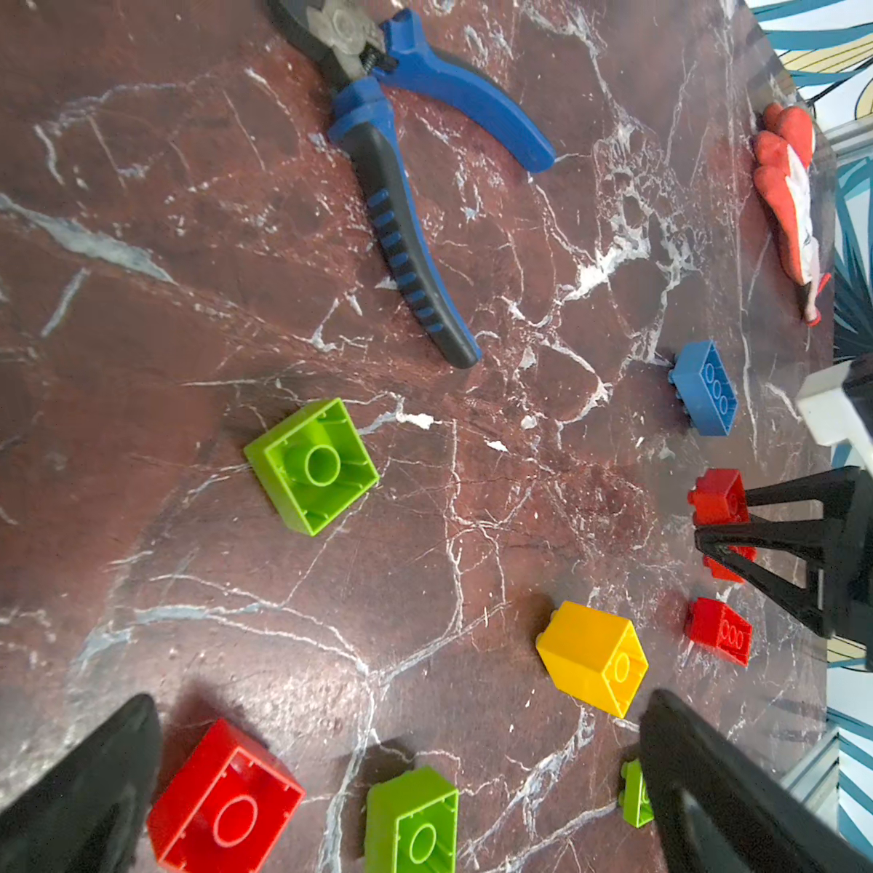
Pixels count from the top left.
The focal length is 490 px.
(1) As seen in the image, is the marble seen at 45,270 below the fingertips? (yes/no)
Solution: No.
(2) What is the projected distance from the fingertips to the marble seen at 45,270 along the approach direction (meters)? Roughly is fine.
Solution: Close to 0.08 meters.
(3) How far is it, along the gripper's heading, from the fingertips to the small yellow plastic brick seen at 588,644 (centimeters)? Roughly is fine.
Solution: Approx. 11 centimeters.
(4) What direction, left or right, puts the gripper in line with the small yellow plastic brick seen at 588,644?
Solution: Should be right.
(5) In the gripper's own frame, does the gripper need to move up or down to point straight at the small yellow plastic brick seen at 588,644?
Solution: Go down.
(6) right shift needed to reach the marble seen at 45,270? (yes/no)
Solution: no
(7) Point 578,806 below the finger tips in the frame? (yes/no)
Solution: Yes.
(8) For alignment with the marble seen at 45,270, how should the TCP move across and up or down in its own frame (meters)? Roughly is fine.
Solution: Move the gripper 0.10 meters left and 0.06 meters up.
